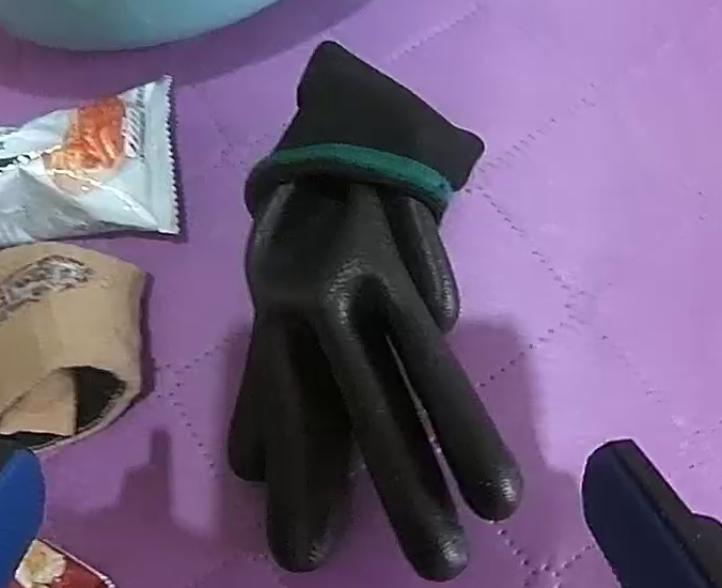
please estimate depth for the brown sleeve
(Unit: centimetres) Round it.
Answer:
Roughly 16 cm.
Calculate the distance from the white snack packet near (16, 195) to point (173, 510). (Unit: centimetres) Round it.
Answer:
Around 12 cm, point to point.
What's the range from the camera to the black glove near (358, 360)? (Unit: centimetres) Round it.
Answer:
17 cm or so.
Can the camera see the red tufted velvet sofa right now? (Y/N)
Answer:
N.
